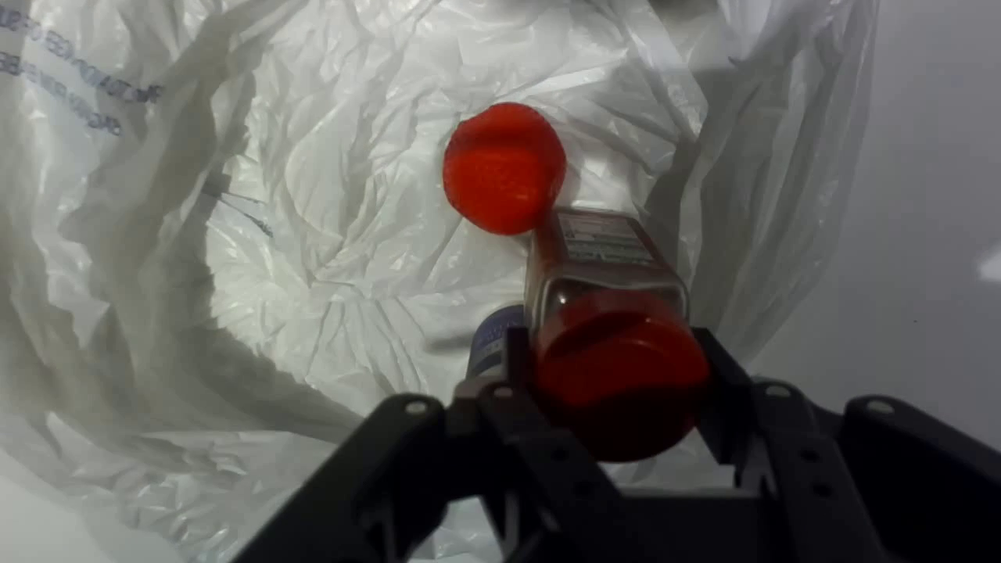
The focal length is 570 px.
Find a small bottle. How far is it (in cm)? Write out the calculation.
Pixel: (620, 381)
Edges: (532, 338), (689, 328)
Size in the image = sqrt((689 - 532)**2 + (338 - 328)**2) = 157 px
Actual size ~ 3.7 cm
Depth = focal length * actual size / size in the image = 570 * 3.7 / 157 = 13.4 cm
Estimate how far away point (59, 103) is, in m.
0.173
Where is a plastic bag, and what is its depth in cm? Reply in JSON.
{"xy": [252, 278], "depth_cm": 24.0}
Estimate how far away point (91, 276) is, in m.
0.189
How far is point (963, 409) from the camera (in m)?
0.264
